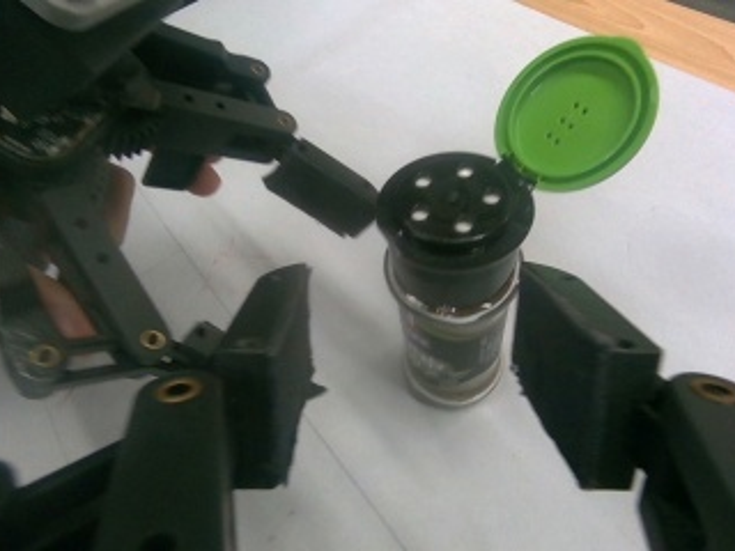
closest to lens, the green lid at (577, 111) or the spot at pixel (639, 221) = green lid at (577, 111)
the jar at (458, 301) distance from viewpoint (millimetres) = 136
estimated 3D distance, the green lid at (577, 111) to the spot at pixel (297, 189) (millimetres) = 93
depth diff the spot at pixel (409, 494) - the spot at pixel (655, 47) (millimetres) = -149
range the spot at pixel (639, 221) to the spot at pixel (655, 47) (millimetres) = 173
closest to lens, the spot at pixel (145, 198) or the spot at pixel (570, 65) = spot at pixel (570, 65)
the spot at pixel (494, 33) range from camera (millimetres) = 341
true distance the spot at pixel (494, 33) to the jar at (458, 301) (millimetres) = 276
